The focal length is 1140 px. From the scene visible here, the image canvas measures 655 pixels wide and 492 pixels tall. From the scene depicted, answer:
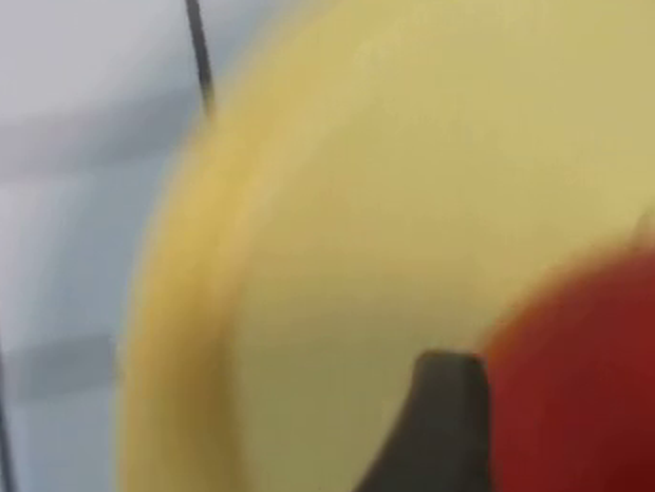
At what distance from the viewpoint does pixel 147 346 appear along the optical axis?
0.21m

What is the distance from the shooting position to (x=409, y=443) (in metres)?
0.09

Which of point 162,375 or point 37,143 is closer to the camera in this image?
point 162,375

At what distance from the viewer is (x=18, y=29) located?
23.5 cm

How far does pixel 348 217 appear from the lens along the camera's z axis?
0.23 m

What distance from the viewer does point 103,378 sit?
225mm

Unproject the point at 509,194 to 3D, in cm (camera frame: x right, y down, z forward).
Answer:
(3.6, -1.0, 22.6)

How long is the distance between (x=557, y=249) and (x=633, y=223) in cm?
1.6

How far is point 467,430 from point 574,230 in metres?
0.14

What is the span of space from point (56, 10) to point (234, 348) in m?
0.08

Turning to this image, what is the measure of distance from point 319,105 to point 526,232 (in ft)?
0.16

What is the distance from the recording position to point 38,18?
0.773ft

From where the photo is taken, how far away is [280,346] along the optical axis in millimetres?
222

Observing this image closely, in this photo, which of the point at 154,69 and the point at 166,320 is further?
the point at 154,69

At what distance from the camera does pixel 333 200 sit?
226 mm

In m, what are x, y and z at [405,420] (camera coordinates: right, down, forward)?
(0.006, 0.014, 0.095)

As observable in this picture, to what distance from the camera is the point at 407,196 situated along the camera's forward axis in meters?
0.23

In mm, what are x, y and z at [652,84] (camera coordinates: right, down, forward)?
(66, -33, 228)

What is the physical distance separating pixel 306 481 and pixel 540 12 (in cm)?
10.2

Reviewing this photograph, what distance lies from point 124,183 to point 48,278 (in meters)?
0.02

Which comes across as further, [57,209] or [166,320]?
[57,209]
